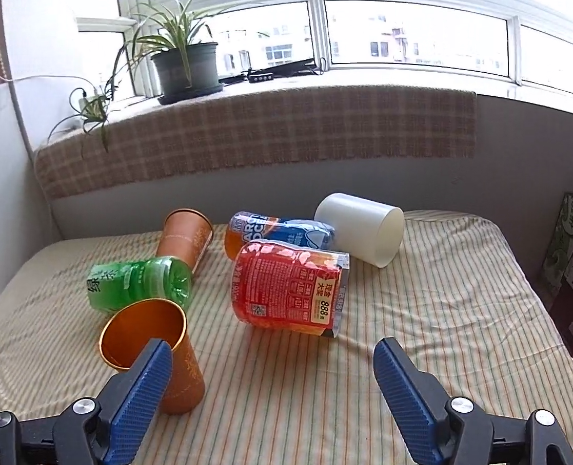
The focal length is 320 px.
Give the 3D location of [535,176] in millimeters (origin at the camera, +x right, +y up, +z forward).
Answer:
(527, 130, 508)

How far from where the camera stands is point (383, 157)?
0.528m

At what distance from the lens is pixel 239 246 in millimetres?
368

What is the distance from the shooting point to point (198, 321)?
322mm

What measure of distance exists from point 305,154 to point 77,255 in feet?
1.464

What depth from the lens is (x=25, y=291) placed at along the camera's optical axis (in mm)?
397

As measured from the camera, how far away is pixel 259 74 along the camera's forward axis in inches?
31.88

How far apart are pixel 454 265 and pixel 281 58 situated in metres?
1.112

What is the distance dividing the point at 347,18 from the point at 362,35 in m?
0.091

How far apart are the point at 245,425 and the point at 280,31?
129.3cm

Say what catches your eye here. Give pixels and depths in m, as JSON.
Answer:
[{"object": "white cup", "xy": [358, 229], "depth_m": 0.345}]

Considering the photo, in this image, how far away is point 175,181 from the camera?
57.4 centimetres

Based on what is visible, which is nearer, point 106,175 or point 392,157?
point 392,157

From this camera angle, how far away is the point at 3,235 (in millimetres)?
475

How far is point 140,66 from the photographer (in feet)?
3.507

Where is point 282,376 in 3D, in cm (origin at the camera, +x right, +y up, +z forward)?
(-0.3, -12.5, 25.5)

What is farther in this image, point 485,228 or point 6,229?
point 6,229

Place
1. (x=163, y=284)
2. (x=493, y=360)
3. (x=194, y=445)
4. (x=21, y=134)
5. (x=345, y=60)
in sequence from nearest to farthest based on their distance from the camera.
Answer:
(x=194, y=445) < (x=493, y=360) < (x=163, y=284) < (x=21, y=134) < (x=345, y=60)
